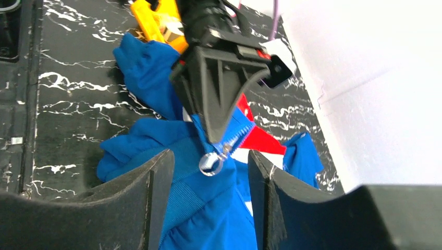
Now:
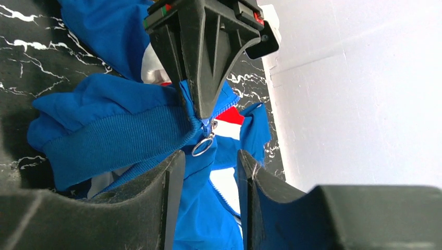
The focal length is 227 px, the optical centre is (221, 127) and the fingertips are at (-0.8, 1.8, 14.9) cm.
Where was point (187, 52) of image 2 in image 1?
[196, 93]
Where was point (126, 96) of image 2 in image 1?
[160, 133]
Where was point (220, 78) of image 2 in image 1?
[228, 109]
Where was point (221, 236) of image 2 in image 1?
out of view
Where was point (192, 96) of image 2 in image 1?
[203, 126]
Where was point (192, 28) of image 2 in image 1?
[197, 74]
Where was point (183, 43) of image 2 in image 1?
[193, 86]
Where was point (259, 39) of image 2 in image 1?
[267, 71]
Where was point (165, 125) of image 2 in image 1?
[188, 152]
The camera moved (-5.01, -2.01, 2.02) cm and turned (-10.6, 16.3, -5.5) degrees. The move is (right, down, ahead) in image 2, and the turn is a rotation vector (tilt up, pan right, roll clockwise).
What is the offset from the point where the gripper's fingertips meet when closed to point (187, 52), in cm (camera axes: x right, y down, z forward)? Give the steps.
In image 1: (196, 93)
Lens distortion: small
With the camera's turn undone = (196, 93) rotated by (10.6, -16.3, 5.5) degrees = (130, 38)
Shift in x = 130 - 187 = -57 px
Pixels from centre = 130 - 221 = -91 px
Depth = (focal length * move right - pixels from centre * move ahead) / shift = (227 * (-5.01) - (-91) * 2.02) / (-57) = (-1137.27 - (-183.82)) / (-57) = -953.45 / (-57) = 16.7 cm
Right of the camera = (x - centre x) * depth / focal length = (187 - 221) * 16.7 / 227 = -2.5 cm
Down from the camera = (y - centre y) * depth / focal length = (52 - 127) * 16.7 / 227 = -5.5 cm
From the fingertips = (right, down, depth) - fingertips = (-2.5, -5.5, 16.7) - (-0.8, 1.8, 14.9) = (-1.7, -7.3, 1.8) cm
Would the fingertips close on that exact spot? no
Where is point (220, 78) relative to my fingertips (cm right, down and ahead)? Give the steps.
In image 1: (228, 109)
Lens distortion: small
With the camera's turn undone = (228, 109) rotated by (10.6, -16.3, 5.5) degrees = (165, 62)
Shift in x = 165 - 220 = -55 px
Pixels from centre = 165 - 221 = -56 px
Depth = (focal length * move right - pixels from centre * move ahead) / shift = (227 * (-5.01) - (-56) * 2.02) / (-55) = (-1137.27 - (-113.12)) / (-55) = -1024.15 / (-55) = 18.6 cm
Right of the camera = (x - centre x) * depth / focal length = (220 - 221) * 18.6 / 227 = -0.1 cm
Down from the camera = (y - centre y) * depth / focal length = (78 - 127) * 18.6 / 227 = -4.0 cm
From the fingertips = (right, down, depth) - fingertips = (-0.1, -4.0, 18.6) - (-0.8, 1.8, 14.9) = (0.7, -5.8, 3.7) cm
Would the fingertips close on that exact spot? no
